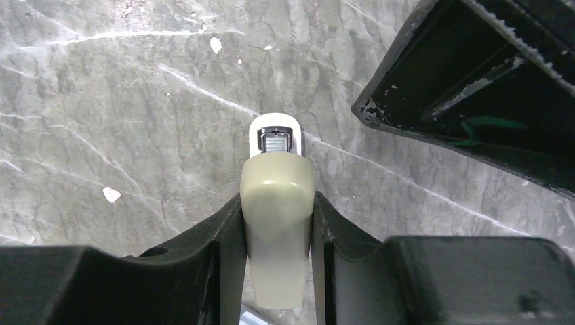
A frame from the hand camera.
Going straight from the point at (420, 154) to the stapler at (276, 203) covers twelve centimetres.
From the camera's viewpoint, the farther of the stapler at (276, 203) and the point at (232, 36) is the point at (232, 36).
Looking at the point at (119, 122) and the point at (420, 154), what sits nearer the lens is the point at (119, 122).
The point at (159, 168) has a depth from the camera of seventeen centimetres.
The direct distance between the point at (119, 122) and the point at (159, 168) works out to three centimetres.
Taking depth into account, the point at (192, 149) and the point at (232, 36) are seven centimetres apart.
The distance between the lens and the point at (338, 118) is eighteen centimetres.
